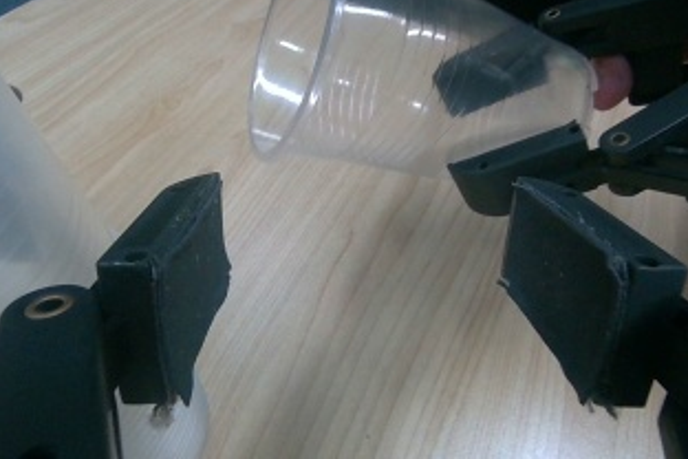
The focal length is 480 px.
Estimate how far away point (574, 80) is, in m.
0.147
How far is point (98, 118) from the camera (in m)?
0.312
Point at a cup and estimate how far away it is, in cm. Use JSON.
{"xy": [409, 78], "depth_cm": 12.2}
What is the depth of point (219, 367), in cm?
20.7
